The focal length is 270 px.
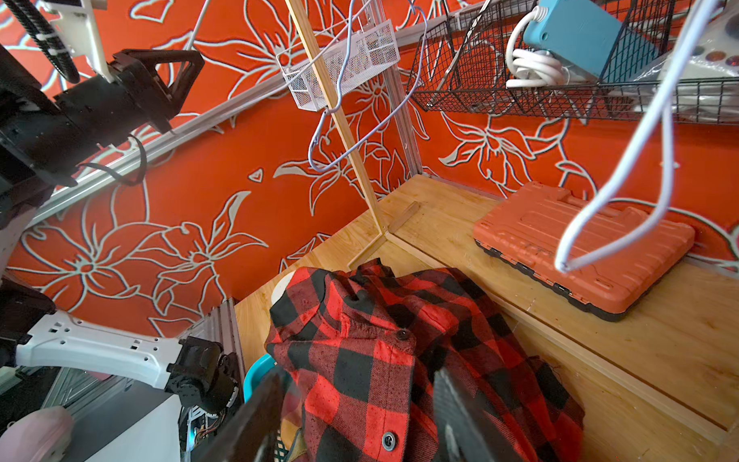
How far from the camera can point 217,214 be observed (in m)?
0.720

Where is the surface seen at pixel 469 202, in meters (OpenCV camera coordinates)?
(0.268, -0.072, 0.744)

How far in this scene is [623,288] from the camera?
393 millimetres

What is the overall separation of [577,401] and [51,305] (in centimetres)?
78.6

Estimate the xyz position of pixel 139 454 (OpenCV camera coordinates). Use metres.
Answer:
(-0.458, 0.414, 0.528)

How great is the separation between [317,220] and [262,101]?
1.147 feet

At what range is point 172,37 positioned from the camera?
0.559 m

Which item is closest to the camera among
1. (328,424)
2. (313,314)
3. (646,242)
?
(328,424)

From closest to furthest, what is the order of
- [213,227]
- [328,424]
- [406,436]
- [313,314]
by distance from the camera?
1. [406,436]
2. [328,424]
3. [313,314]
4. [213,227]

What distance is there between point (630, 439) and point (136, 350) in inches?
27.70

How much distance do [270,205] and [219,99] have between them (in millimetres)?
278

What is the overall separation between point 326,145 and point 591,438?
0.776 m

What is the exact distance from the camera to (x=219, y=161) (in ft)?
2.232

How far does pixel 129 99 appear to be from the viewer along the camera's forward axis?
0.938ft

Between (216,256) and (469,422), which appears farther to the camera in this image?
(216,256)

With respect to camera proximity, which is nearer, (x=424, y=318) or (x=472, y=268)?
(x=424, y=318)

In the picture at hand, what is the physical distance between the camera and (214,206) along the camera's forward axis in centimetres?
70.8

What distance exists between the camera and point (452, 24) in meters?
0.556

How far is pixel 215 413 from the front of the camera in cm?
51.3

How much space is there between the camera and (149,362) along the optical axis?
0.445 meters

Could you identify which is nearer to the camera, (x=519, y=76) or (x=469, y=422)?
(x=469, y=422)

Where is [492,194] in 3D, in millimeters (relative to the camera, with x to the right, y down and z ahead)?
(336, -93, 757)

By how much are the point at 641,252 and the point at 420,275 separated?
325mm
